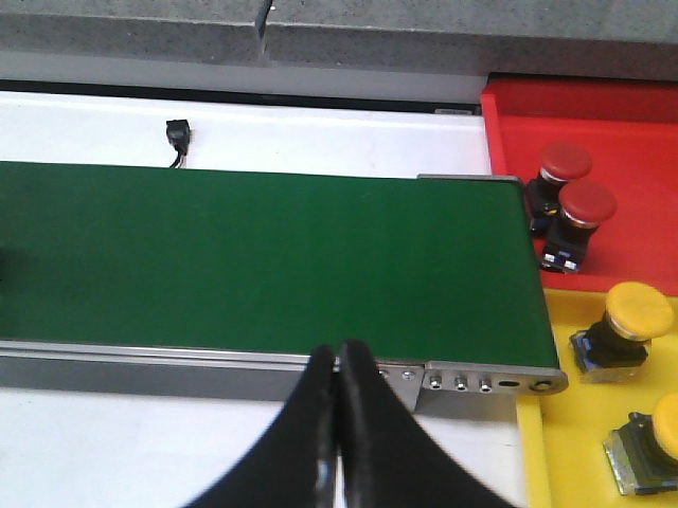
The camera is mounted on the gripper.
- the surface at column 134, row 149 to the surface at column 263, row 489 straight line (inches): 19.9
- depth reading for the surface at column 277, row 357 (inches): 12.0
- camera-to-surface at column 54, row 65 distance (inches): 21.7
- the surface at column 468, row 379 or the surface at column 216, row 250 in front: surface at column 468, row 379
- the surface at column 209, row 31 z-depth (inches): 19.2
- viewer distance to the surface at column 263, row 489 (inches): 2.5
